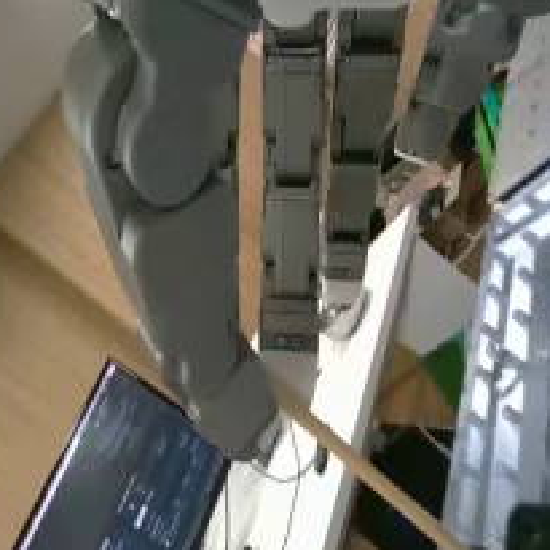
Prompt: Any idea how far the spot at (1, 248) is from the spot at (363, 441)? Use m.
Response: 2.76

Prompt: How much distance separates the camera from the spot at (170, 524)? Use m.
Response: 0.75

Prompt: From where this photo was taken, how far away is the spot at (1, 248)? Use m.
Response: 2.43

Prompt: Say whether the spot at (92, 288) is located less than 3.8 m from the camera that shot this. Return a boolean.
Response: true

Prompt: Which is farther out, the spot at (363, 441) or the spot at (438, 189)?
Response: spot at (438, 189)

